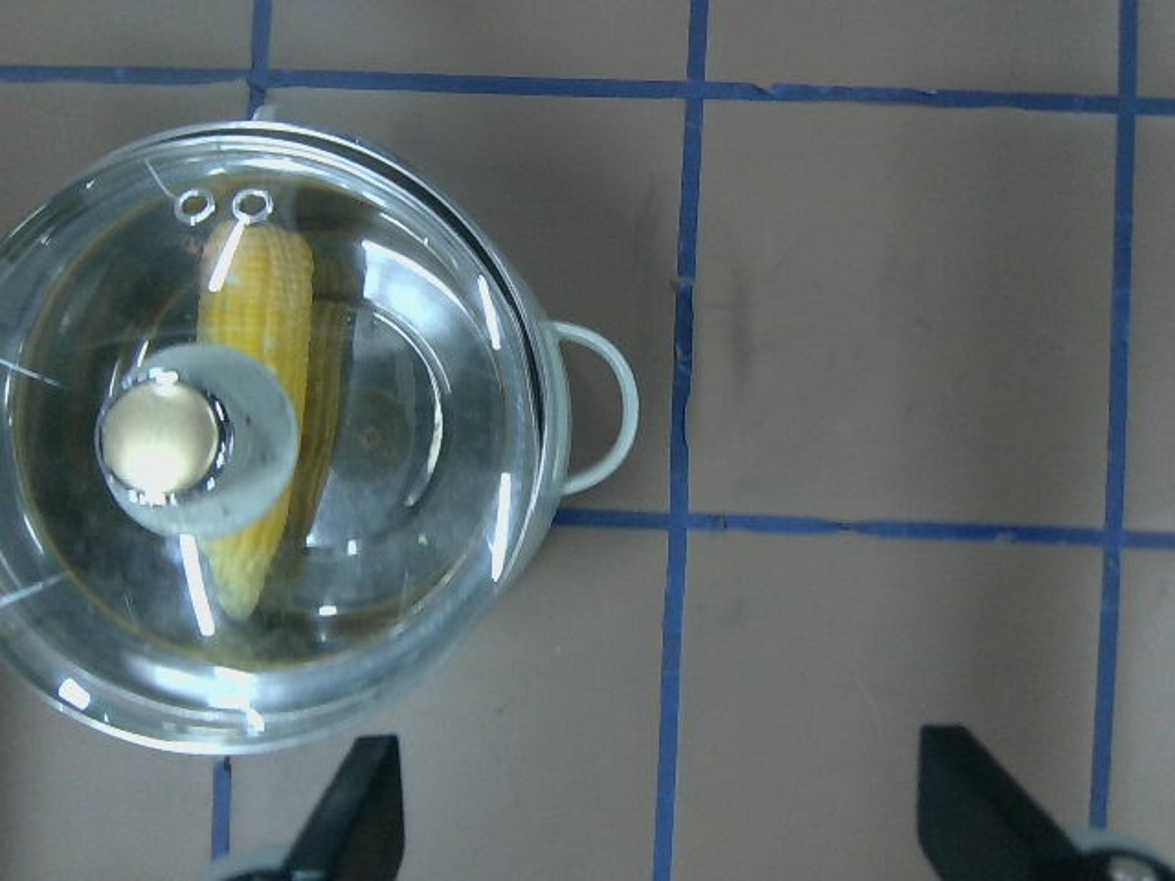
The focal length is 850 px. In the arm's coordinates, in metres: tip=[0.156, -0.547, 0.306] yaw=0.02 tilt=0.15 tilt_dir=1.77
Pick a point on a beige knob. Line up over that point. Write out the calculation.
Beige knob: at (160, 430)
Spot straight below the gripper: (632, 577)
Gap right in the picture ≈ -0.154 m
Gap up in the picture ≈ 0.071 m
Picture right, in the arm's axes = (cos(yaw), sin(yaw)) = (cos(0.02), sin(0.02)) = (1.000, 0.020)
Picture up, in the arm's axes = (-sin(yaw), cos(yaw)) = (-0.020, 1.000)
Move = gap right × picture right + gap up × picture up = -0.154 × (1.000, 0.020) + 0.071 × (-0.020, 1.000) = (-0.155, 0.068) m
New position = tip + move = (0.156, -0.547) + (-0.155, 0.068) = (0.001, -0.479) m
Distance to move = √((-0.155)² + 0.068²) = 0.169 m
Lined up to begin with (within 0.02 m)? 0.169 ≥ 0.02, so no
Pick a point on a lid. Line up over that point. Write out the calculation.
Lid: at (270, 435)
Spot straight below the gripper: (632, 577)
Gap right in the picture ≈ -0.128 m
Gap up in the picture ≈ 0.071 m
Picture right, in the arm's axes = (cos(yaw), sin(yaw)) = (cos(0.02), sin(0.02)) = (1.000, 0.020)
Picture up, in the arm's axes = (-sin(yaw), cos(yaw)) = (-0.020, 1.000)
Move = gap right × picture right + gap up × picture up = -0.128 × (1.000, 0.020) + 0.071 × (-0.020, 1.000) = (-0.129, 0.068) m
New position = tip + move = (0.156, -0.547) + (-0.129, 0.068) = (0.027, -0.479) m
Distance to move = √((-0.129)² + 0.068²) = 0.146 m
Lined up to begin with (within 0.02 m)? 0.146 ≥ 0.02, so no
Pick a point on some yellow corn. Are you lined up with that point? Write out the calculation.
Yellow corn: at (254, 312)
Spot straight below the gripper: (632, 577)
Gap right in the picture ≈ -0.164 m
Gap up in the picture ≈ 0.129 m
Picture right, in the arm's axes = (cos(yaw), sin(yaw)) = (cos(0.02), sin(0.02)) = (1.000, 0.020)
Picture up, in the arm's axes = (-sin(yaw), cos(yaw)) = (-0.020, 1.000)
Move = gap right × picture right + gap up × picture up = -0.164 × (1.000, 0.020) + 0.129 × (-0.020, 1.000) = (-0.167, 0.126) m
New position = tip + move = (0.156, -0.547) + (-0.167, 0.126) = (-0.011, -0.421) m
Distance to move = √((-0.167)² + 0.126²) = 0.209 m
Lined up (within 0.02 m)? 0.209 ≥ 0.02, so no
